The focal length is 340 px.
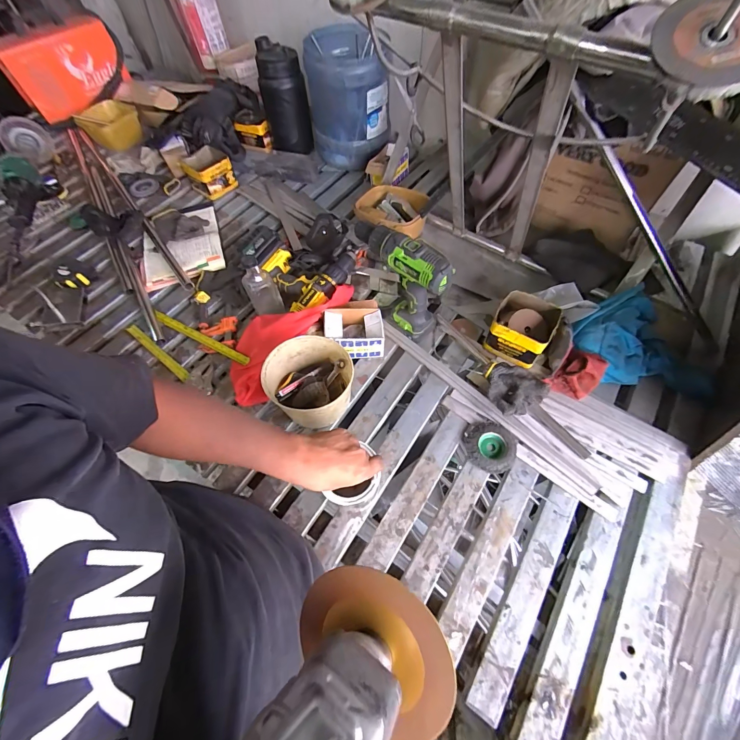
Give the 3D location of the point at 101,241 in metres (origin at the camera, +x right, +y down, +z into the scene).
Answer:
(-0.786, -0.377, 0.980)

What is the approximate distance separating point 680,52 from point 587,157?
50.2cm

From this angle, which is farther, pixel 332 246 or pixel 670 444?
pixel 332 246

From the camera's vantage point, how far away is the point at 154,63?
5.609ft

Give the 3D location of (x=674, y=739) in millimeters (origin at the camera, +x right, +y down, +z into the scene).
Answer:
(806, 978, 886)

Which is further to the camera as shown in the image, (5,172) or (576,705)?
(5,172)

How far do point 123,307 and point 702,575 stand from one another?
6.075ft

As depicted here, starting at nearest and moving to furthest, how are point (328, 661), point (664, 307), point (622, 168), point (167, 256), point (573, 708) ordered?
1. point (328, 661)
2. point (573, 708)
3. point (622, 168)
4. point (664, 307)
5. point (167, 256)

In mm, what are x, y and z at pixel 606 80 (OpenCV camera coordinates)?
(395, -484, 561)

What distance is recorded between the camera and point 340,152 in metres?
1.050

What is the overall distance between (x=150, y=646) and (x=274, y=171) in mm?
1212

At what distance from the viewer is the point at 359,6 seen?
1.406ft

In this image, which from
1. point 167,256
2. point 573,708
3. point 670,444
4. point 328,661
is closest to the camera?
point 328,661

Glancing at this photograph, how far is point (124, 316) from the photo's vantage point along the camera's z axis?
2.757ft

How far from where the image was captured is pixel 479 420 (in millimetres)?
683

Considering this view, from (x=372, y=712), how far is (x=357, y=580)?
0.059 meters

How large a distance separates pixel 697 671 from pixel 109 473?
148.5 centimetres

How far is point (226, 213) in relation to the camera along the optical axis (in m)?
1.011

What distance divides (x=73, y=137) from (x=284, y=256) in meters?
1.097

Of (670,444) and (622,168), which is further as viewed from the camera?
(622,168)

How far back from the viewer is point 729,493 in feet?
3.590

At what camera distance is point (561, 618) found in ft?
1.727

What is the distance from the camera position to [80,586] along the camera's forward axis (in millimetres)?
192
